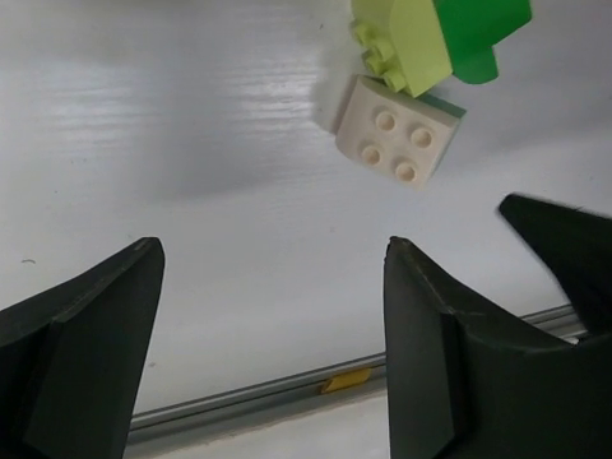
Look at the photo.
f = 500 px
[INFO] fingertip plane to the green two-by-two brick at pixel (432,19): 8.6 cm
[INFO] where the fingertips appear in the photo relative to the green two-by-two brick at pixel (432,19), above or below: below
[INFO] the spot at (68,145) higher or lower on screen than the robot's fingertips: higher
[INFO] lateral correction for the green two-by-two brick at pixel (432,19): right
